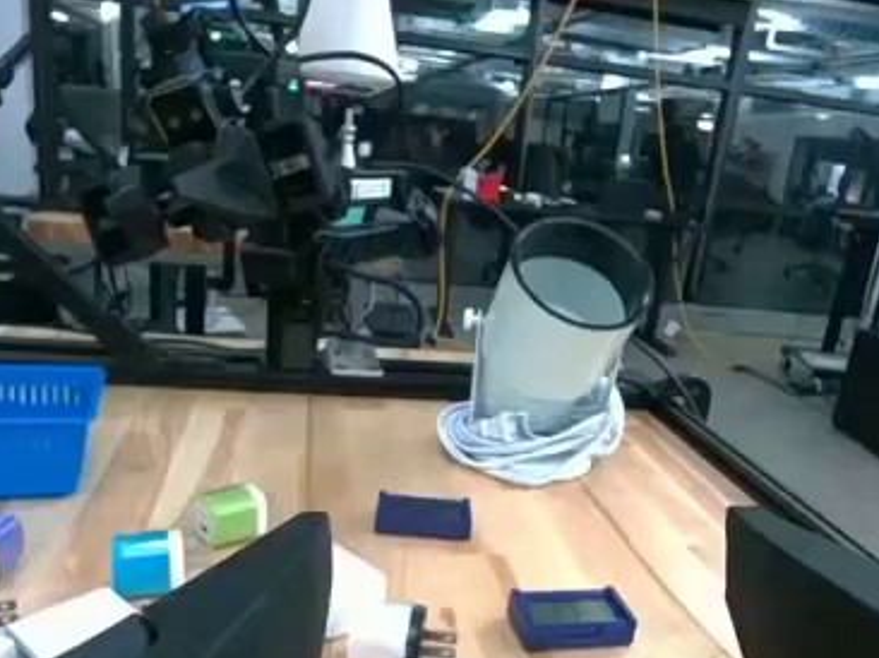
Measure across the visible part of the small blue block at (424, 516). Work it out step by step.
Real span ≈ 6.0 cm
Opposite edges: (378, 513), (471, 520)
Span in pixels = sqrt((471 - 378)^2 + (520 - 513)^2) = 93 px
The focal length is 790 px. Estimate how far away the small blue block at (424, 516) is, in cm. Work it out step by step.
Depth = focal length * real span / span in pixels = 790 * 6.0 / 93 = 51.0 cm
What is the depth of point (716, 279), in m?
4.791
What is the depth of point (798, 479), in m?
2.986
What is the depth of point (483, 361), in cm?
62.2
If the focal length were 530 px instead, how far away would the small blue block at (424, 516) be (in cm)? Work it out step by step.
Depth = focal length * real span / span in pixels = 530 * 6.0 / 93 = 34.2 cm
